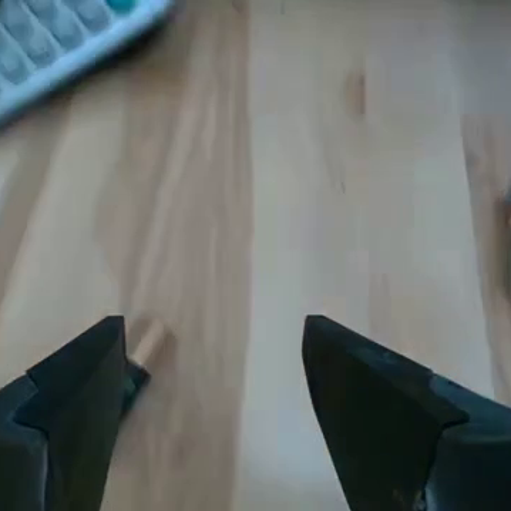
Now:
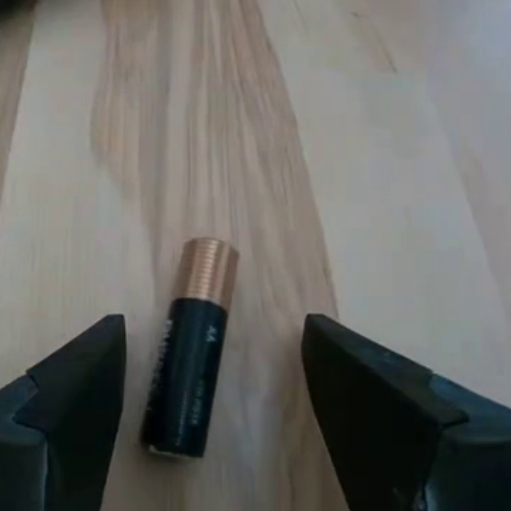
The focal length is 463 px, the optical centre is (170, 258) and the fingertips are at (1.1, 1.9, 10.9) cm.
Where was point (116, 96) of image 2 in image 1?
[120, 181]
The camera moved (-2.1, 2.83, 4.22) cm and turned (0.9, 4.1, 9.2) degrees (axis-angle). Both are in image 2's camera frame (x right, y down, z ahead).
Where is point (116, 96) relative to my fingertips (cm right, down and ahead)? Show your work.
Same point in image 1: (120, 181)
Lens distortion: small
With the camera's turn undone = (120, 181) rotated by (-0.9, -4.1, -9.2) degrees = (75, 199)
Shift in y = 199 − 96 = 103 px
Pixels from centre = 199 − 258 = -59 px
Depth = (focal length × move down − pixels from centre × move ahead) ÷ shift = (463 × 2.83 − (-59) × 4.22) ÷ 103 = (1310.29 − (-248.98)) ÷ 103 = 1559.27 ÷ 103 = 15.1 cm
Right of the camera = (x − centre x) × depth ÷ focal length = (116 − 170) × 15.1 ÷ 463 = -1.8 cm
Down from the camera = (y − centre y) × depth ÷ focal length = (96 − 258) × 15.1 ÷ 463 = -5.3 cm
Offset = (right, down, depth) − fingertips = (-1.8, -5.3, 15.1) − (1.1, 1.9, 10.9) = (-2.9, -7.2, 4.2) cm
Would the fingertips close on that exact spot? no
